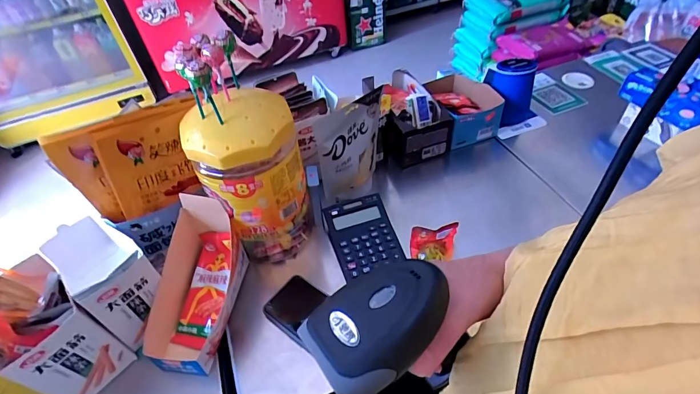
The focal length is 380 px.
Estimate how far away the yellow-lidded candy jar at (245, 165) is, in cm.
55.8
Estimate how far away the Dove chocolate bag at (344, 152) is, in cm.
64.2
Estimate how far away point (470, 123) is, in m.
0.79
